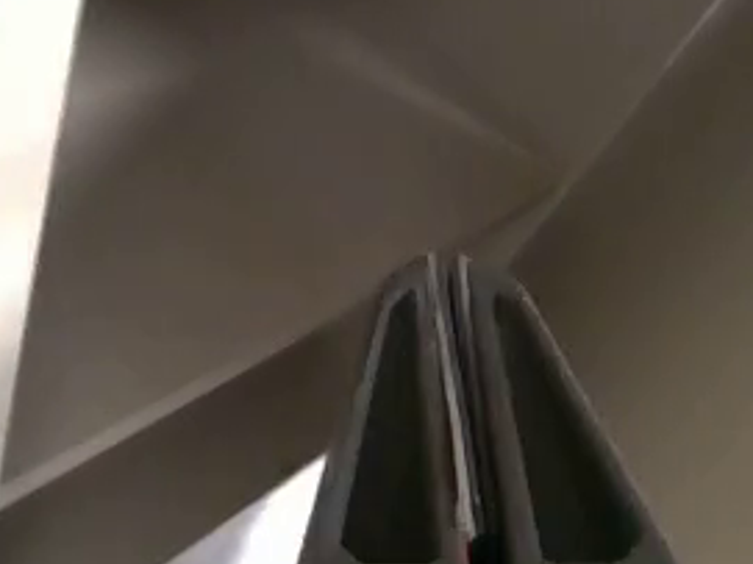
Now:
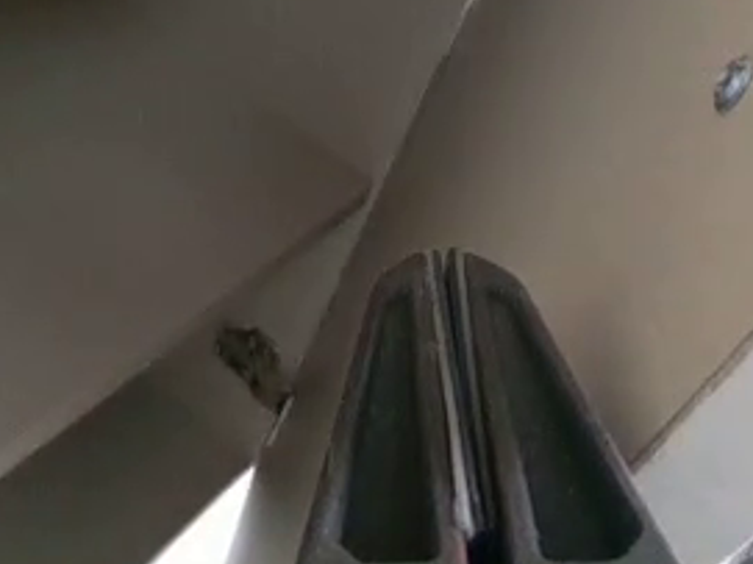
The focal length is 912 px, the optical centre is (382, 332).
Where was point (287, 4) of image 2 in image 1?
[568, 14]
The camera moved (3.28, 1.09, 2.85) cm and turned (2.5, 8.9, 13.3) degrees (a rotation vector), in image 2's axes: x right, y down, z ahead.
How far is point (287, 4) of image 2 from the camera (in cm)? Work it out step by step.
Match in image 1: (568, 14)
Lens distortion: small
Corrected for the turn = (568, 14) rotated by (-2.5, -8.9, -13.3) degrees = (353, 45)
Parallax in x = 353 - 287 = 66 px
Pixels from centre = 353 - 382 = -29 px
Depth = (focal length * move right - pixels from centre * move ahead) / parallax = (912 * 3.28 - (-29) * 2.85) / 66 = (2991.36 - (-82.65)) / 66 = 3074.01 / 66 = 46.6 cm
